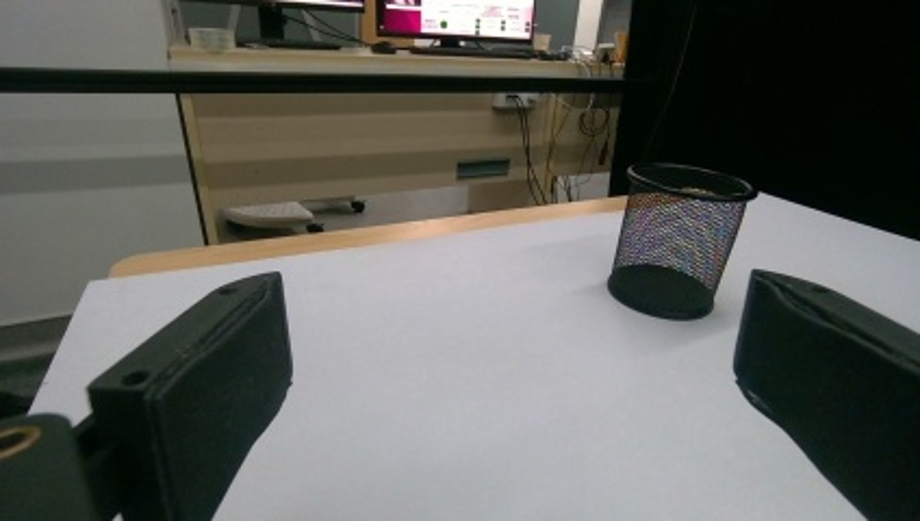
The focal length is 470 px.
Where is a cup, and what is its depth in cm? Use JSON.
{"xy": [688, 200], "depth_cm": 31.4}
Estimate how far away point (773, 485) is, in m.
0.220
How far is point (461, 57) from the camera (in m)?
1.562
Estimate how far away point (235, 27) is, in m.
1.864
